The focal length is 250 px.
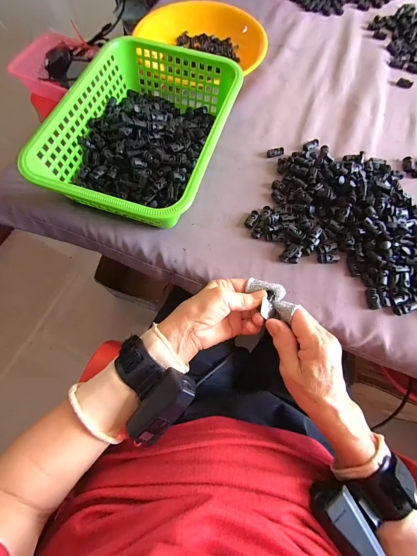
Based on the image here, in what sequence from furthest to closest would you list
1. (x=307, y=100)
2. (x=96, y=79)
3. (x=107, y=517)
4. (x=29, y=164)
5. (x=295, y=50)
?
(x=295, y=50) > (x=307, y=100) > (x=96, y=79) > (x=29, y=164) > (x=107, y=517)

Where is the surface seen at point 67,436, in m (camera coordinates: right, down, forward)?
(-0.129, 0.145, 0.232)

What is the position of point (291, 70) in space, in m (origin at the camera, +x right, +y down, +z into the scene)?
(0.162, -0.406, 0.497)

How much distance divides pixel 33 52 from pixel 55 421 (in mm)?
1029

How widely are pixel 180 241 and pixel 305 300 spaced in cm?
18.9

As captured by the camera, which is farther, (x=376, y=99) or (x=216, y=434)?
(x=376, y=99)

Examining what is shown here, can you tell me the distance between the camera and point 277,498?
8.76 inches

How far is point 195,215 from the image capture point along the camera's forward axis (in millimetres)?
377

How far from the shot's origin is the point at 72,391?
0.812ft

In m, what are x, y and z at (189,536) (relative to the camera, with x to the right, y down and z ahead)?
(-0.014, 0.192, 0.188)

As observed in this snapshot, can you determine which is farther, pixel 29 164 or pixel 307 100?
pixel 307 100

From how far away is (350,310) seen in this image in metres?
0.335

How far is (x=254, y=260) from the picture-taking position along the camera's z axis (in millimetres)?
355

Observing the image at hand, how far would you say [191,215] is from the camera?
0.377 metres

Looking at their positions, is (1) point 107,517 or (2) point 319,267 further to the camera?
(2) point 319,267

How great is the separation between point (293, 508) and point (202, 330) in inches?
6.78

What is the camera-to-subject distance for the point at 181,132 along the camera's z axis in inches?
15.15

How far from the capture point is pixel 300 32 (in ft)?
1.763

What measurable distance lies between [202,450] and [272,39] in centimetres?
73.0

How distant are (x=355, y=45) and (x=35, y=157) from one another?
0.652 metres

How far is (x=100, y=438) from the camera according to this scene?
23.5 centimetres

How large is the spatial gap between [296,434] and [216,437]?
4.04 inches

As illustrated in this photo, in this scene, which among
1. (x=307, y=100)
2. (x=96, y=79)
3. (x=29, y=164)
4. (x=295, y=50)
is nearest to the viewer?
(x=29, y=164)
